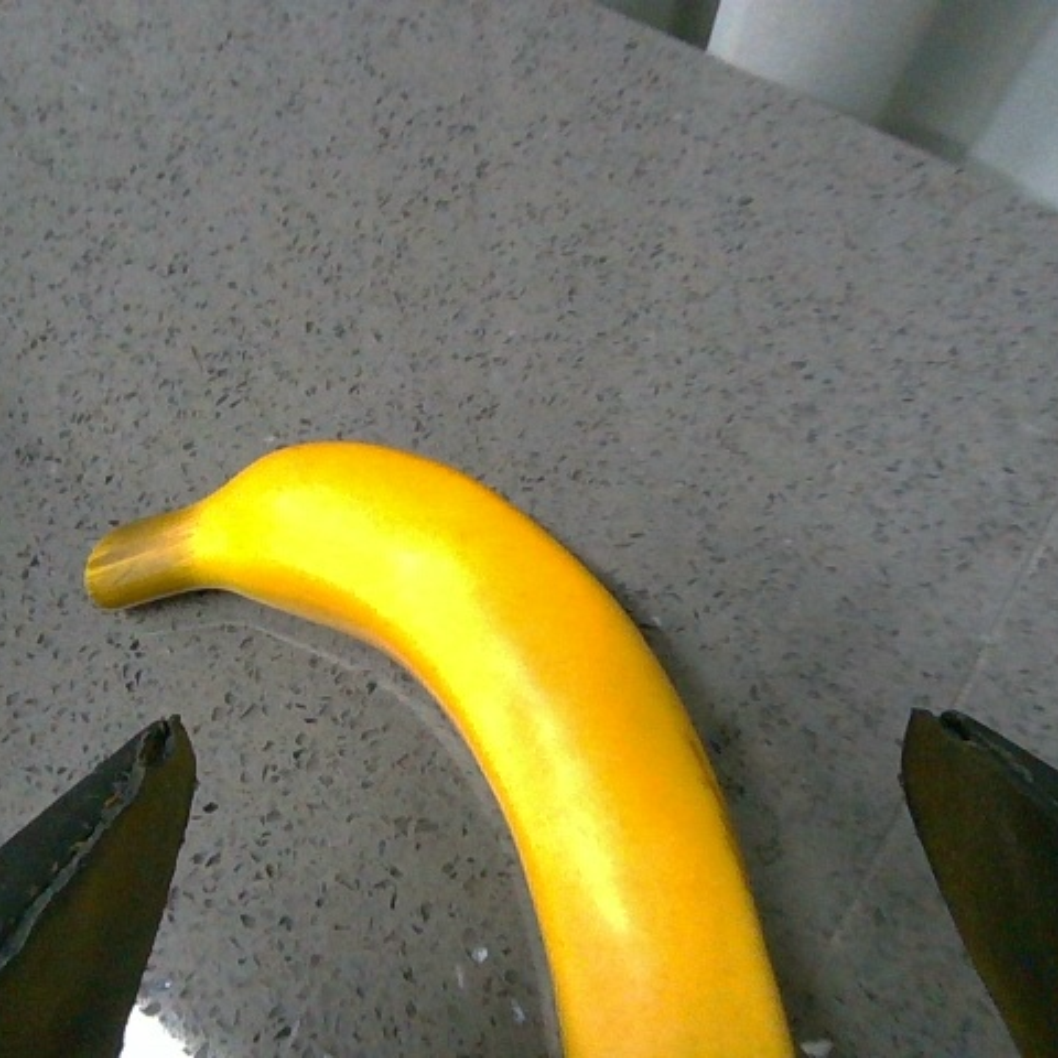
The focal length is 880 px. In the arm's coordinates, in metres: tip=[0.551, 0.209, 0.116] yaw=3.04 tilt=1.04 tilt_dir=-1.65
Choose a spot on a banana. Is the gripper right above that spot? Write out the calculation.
Banana: at (371, 541)
Spot straight below the gripper: (509, 816)
Offset right in the image ≈ -0.023 m
Offset up in the image ≈ 0.048 m
Image right, in the arm's axes = (cos(yaw), sin(yaw)) = (cos(3.04), sin(3.04)) = (-0.995, 0.101)
Image up, in the arm's axes = (-sin(yaw), cos(yaw)) = (-0.101, -0.995)
Move = offset right · image right + offset up · image up = -0.023 · (-0.995, 0.101) + 0.048 · (-0.101, -0.995) = (0.018, -0.050) m
Goal = tip + move = (0.551, 0.209) + (0.018, -0.050) = (0.569, 0.159) m
Length of the move = √(0.018² + (-0.050)²) = 0.053 m
Lined up (within 0.02 m)? 0.053 ≥ 0.02, so no
